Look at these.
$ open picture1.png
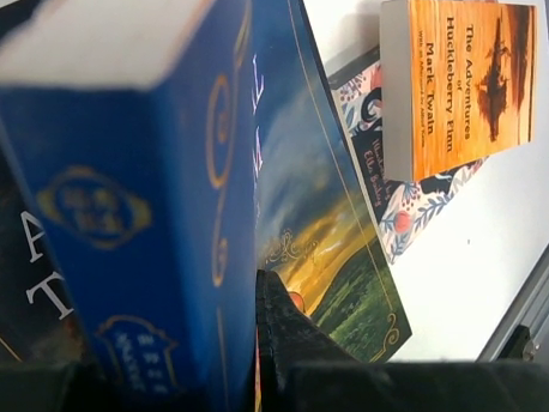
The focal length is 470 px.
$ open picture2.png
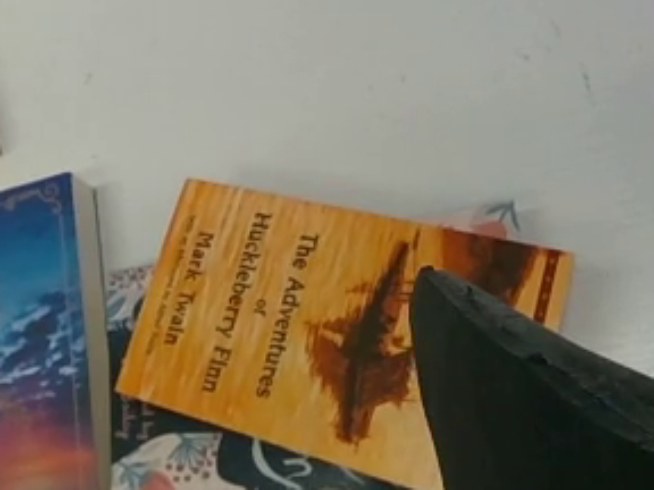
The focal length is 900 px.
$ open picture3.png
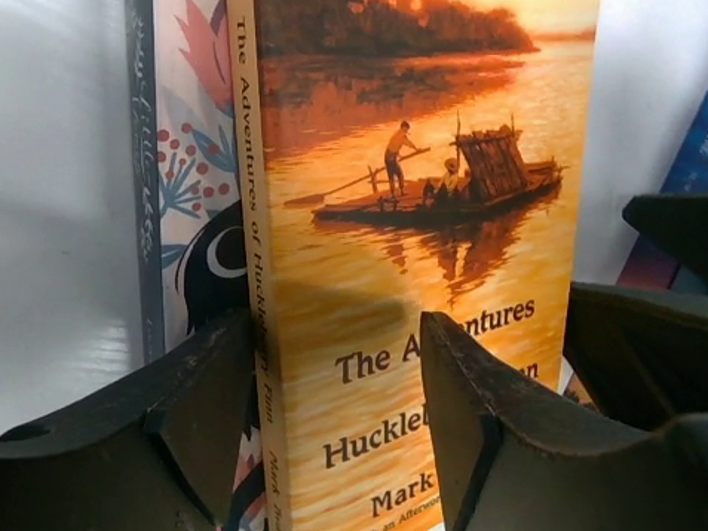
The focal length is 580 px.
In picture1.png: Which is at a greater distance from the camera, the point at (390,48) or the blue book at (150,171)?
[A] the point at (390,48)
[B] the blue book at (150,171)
[A] the point at (390,48)
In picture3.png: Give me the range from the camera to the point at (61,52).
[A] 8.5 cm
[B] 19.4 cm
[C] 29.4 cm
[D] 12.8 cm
[D] 12.8 cm
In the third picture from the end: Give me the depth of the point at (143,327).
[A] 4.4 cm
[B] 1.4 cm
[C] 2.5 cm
[A] 4.4 cm
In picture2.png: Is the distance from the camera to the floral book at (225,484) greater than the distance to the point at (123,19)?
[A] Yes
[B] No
[B] No
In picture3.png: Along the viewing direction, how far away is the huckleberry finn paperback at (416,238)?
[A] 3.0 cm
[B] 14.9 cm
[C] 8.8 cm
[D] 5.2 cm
[B] 14.9 cm
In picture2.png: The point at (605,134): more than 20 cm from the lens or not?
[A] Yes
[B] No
[A] Yes
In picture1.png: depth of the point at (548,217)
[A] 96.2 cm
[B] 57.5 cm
[B] 57.5 cm
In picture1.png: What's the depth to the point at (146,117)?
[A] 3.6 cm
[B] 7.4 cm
[A] 3.6 cm
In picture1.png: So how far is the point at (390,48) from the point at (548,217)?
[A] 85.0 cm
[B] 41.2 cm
[B] 41.2 cm
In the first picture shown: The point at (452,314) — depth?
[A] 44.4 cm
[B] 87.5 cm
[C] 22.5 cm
[A] 44.4 cm
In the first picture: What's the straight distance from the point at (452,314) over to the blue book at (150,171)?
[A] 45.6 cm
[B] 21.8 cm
[A] 45.6 cm
